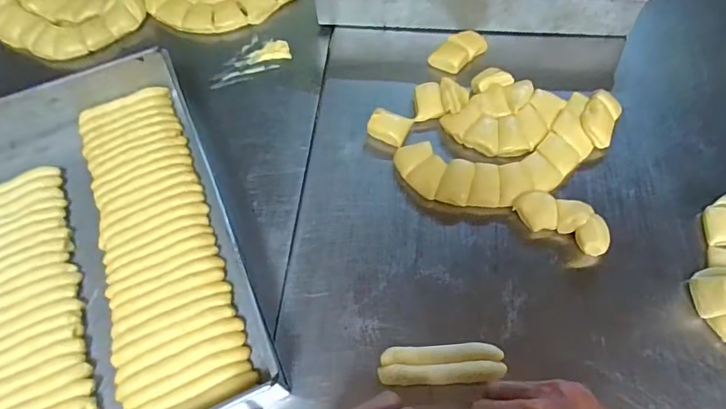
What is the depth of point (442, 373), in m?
0.384
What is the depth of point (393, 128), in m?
0.502
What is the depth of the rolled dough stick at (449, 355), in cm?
39.7
